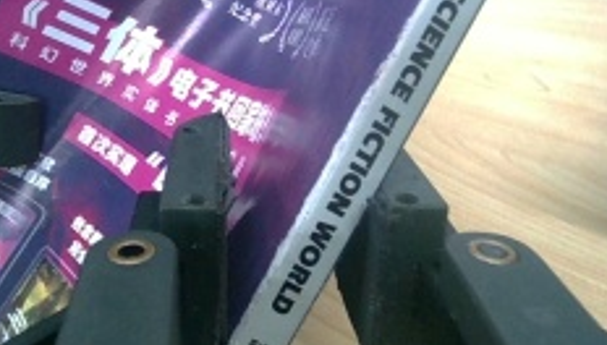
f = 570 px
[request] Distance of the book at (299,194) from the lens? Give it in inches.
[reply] 3.0 inches
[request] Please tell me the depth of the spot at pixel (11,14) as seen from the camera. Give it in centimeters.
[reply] 16.8 centimeters
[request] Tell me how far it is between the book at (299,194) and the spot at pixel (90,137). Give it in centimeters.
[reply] 12.0 centimeters
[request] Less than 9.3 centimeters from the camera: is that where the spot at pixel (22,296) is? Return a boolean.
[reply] false
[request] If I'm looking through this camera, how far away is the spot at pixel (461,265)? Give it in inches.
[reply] 2.7 inches
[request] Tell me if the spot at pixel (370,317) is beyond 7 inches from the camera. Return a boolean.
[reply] false
